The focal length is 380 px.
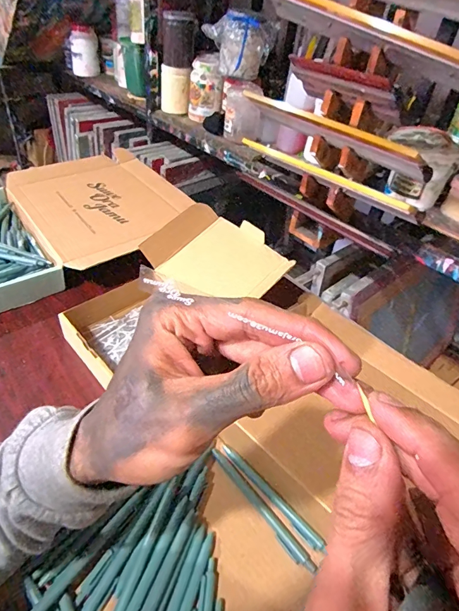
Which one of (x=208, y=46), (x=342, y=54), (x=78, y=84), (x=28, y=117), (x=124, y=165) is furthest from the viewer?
(x=28, y=117)

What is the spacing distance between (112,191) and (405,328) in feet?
2.627

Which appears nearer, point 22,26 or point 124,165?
point 124,165

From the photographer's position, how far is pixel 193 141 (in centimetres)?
102.6

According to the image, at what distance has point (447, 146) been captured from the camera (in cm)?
71.3

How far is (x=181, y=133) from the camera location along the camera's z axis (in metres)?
1.032

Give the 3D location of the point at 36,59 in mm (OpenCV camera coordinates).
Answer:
(-706, -904, 1276)

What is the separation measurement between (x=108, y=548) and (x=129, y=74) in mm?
1230

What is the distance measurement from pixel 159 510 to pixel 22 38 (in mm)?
1503

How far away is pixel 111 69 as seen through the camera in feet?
4.264

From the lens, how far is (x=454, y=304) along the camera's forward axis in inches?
54.05

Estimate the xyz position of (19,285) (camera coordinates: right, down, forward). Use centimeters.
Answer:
(-31.3, -3.3, 56.3)

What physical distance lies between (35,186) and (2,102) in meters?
1.127

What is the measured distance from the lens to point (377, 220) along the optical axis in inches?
31.39

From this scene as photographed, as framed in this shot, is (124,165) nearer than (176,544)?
No

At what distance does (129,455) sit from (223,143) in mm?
957

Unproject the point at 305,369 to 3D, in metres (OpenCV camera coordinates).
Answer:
(0.031, 0.025, 0.163)

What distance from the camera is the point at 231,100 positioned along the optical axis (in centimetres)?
90.8

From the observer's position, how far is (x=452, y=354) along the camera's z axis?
1337 mm

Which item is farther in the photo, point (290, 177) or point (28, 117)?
point (28, 117)

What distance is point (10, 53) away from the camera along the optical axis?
1.237 meters

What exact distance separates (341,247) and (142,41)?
81.0 cm

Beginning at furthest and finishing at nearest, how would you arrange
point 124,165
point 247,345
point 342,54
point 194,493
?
point 124,165, point 342,54, point 194,493, point 247,345
